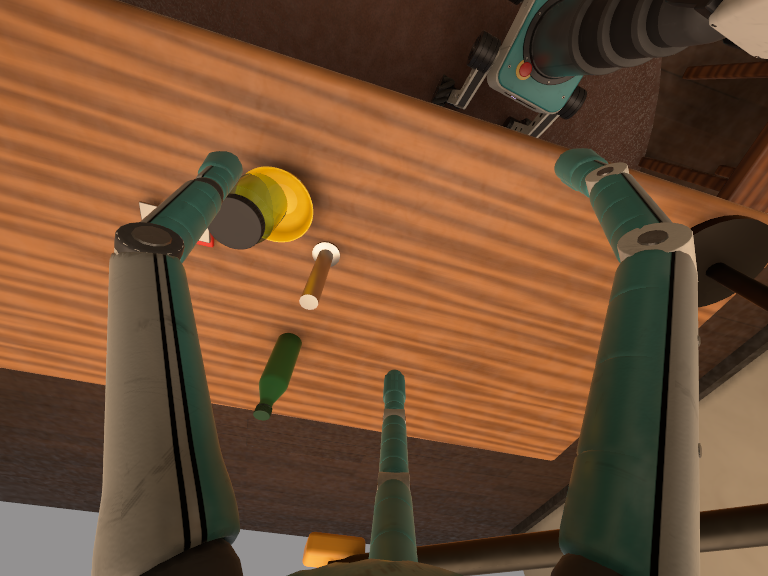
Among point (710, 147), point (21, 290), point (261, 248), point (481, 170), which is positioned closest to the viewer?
point (481, 170)

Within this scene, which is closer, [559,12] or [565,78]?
[559,12]

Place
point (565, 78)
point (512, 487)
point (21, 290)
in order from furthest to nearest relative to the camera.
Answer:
point (512, 487)
point (565, 78)
point (21, 290)

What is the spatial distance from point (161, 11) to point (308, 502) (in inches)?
151.43

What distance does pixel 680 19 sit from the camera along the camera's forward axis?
1.427 ft

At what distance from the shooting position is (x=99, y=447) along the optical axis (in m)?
2.665

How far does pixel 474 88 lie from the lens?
3.199ft

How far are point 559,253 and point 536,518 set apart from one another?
3.762 meters

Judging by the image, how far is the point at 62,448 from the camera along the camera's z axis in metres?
2.680

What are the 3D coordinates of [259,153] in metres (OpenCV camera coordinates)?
(-0.226, -0.244, 0.558)

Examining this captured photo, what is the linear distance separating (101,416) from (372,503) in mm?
2561

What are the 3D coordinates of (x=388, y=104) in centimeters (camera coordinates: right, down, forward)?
(0.8, -30.7, 51.4)

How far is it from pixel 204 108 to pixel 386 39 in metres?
0.909

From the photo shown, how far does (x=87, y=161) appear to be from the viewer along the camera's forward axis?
569 millimetres

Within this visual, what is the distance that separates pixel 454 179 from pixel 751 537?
60.2 cm

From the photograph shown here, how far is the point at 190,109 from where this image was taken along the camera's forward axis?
20.52 inches

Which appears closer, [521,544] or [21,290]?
[521,544]

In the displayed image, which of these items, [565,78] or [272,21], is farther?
[272,21]

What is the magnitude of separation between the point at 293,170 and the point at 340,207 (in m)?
0.108

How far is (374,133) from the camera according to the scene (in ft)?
1.766

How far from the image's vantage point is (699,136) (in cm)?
129.6

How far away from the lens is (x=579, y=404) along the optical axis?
3.087ft

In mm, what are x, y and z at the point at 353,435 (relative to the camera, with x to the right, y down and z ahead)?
(-251, 1213, 2526)
